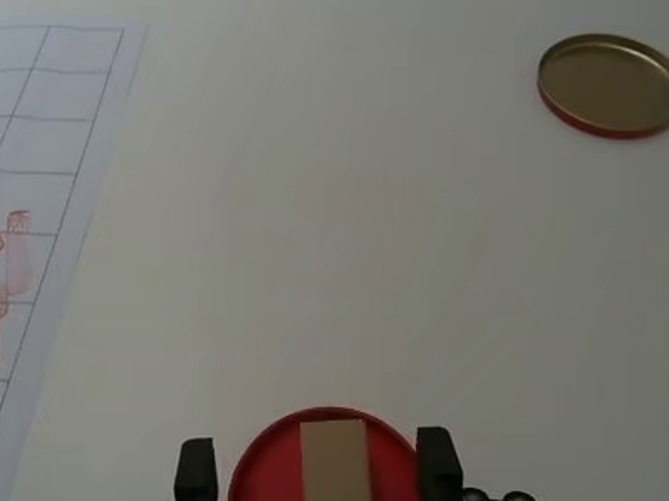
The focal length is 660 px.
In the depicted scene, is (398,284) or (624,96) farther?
(624,96)

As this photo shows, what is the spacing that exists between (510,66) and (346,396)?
181 mm

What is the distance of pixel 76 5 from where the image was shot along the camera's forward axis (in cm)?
34.0

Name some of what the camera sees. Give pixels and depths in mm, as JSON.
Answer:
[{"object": "gold lid", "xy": [614, 86], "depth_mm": 310}, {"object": "bare table", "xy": [401, 222], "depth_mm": 272}]

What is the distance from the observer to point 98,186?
27.9 cm

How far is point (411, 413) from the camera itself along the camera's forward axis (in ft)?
0.741

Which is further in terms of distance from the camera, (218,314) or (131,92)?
(131,92)

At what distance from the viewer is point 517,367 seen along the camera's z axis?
23.7 centimetres

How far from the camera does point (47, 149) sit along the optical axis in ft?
0.949

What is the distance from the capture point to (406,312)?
249 mm

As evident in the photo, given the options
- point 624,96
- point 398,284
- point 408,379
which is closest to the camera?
point 408,379

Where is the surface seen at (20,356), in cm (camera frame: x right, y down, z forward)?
(-11.6, 3.9, 23.5)

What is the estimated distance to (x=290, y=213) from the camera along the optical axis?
0.273m

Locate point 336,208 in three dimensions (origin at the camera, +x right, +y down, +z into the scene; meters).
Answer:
(0.000, -0.017, 0.275)

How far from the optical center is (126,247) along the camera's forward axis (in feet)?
0.862

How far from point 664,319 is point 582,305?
30mm

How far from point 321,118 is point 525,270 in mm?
112

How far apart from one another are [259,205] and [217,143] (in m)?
0.039
